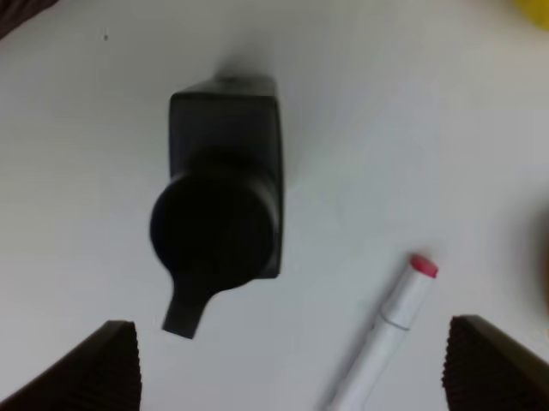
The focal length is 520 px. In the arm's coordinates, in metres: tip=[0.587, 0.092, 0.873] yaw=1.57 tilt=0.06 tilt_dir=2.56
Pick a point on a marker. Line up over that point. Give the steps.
Marker: pixel (397, 312)
Going straight down, the gripper lands at: (274, 170)
Offset right in the picture ≈ 0.065 m
Offset up in the picture ≈ -0.081 m
Picture right, in the arm's axes = (cos(yaw), sin(yaw)) = (cos(1.57), sin(1.57)) = (0.001, 1.000)
Picture up, in the arm's axes = (-sin(yaw), cos(yaw)) = (-1.000, 0.001)
Move = offset right × picture right + offset up × picture up = 0.065 × (0.001, 1.000) + (-0.081) × (-1.000, 0.001) = (0.081, 0.065) m
Target = tip + move = (0.587, 0.092) + (0.081, 0.065) = (0.668, 0.157) m
Distance to move = √(0.081² + 0.065²) = 0.104 m
Lined up already (within 0.02 m)? 0.104 ≥ 0.02, so no
